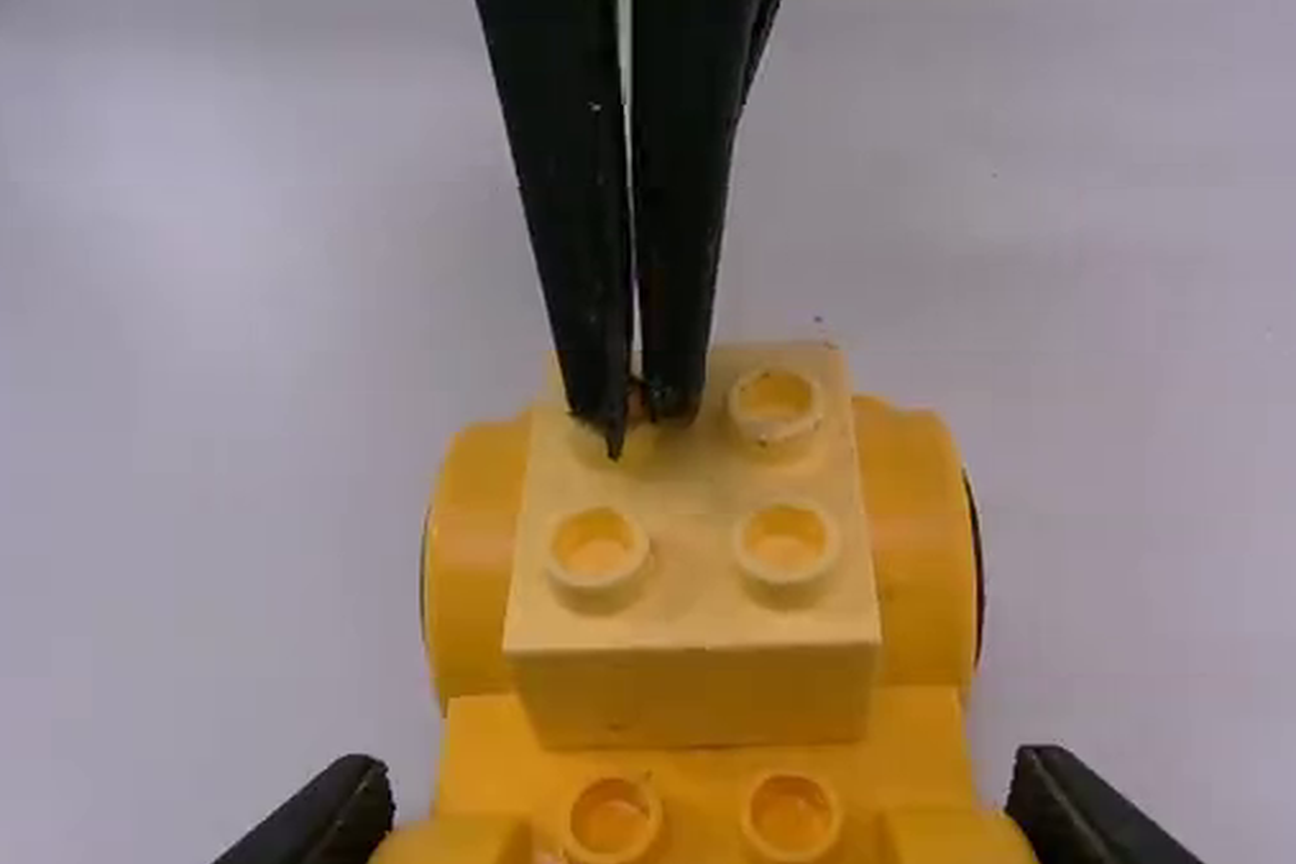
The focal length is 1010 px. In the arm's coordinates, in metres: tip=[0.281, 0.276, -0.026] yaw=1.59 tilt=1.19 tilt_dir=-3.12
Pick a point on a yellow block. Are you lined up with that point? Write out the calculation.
Yellow block: pixel (691, 604)
Spot straight below the gripper: (715, 811)
Gap right in the image ≈ -0.001 m
Gap up in the image ≈ 0.009 m
Image right, in the arm's axes = (cos(yaw), sin(yaw)) = (cos(1.59), sin(1.59)) = (-0.019, 1.000)
Image up, in the arm's axes = (-sin(yaw), cos(yaw)) = (-1.000, -0.019)
Move = gap right · image right + gap up · image up = -0.001 · (-0.019, 1.000) + 0.009 · (-1.000, -0.019) = (-0.009, -0.001) m
Target = tip + move = (0.281, 0.276) + (-0.009, -0.001) = (0.272, 0.275) m
Length of the move = √((-0.009)² + (-0.001)²) = 0.009 m
Lined up (within 0.02 m)? 0.009 < 0.02, so yes
